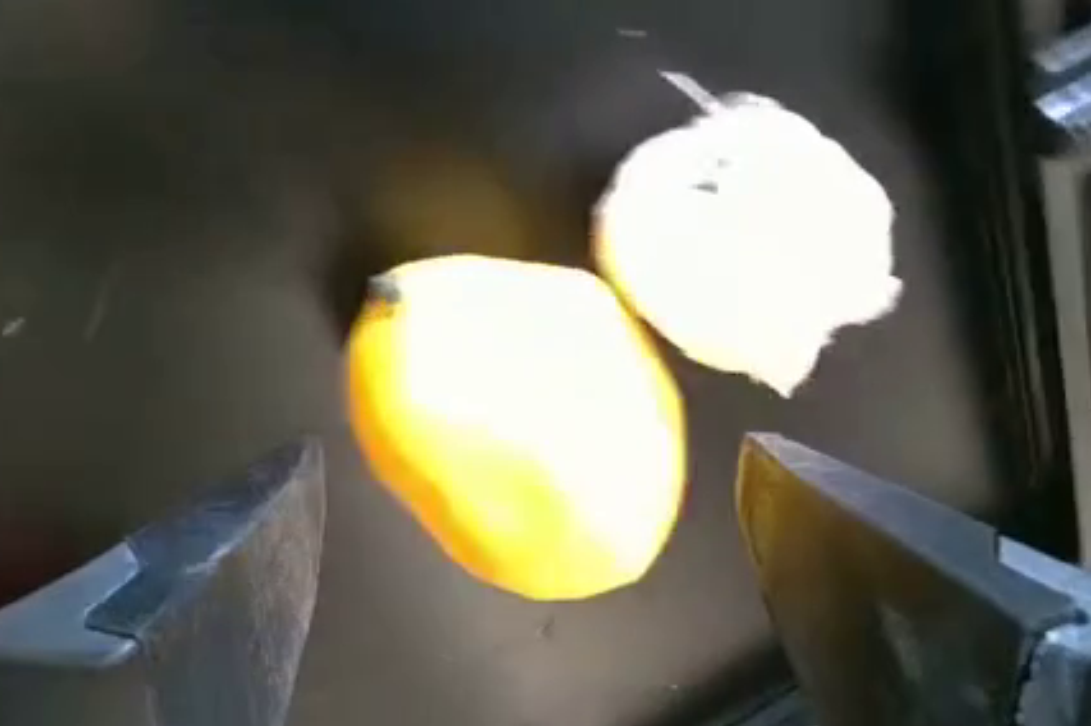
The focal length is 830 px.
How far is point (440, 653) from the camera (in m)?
0.20
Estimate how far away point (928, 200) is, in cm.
18.2
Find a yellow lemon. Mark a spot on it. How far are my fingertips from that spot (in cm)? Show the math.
Where the fingertips would meet: at (546, 471), depth ≈ 10.9 cm
Yellow lemon: at (517, 412), depth ≈ 13.5 cm
Ahead = object depth - fingertip depth = 13.5 - 10.9 = 2.6 cm
Right of the fingertips ≈ -0.2 cm
Down from the fingertips ≈ -0.5 cm
Straight-line distance = √(ahead² + right² + down²) = √(2.6² + (-0.2)² + (-0.5)²) = 2.7 cm
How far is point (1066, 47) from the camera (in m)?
0.15
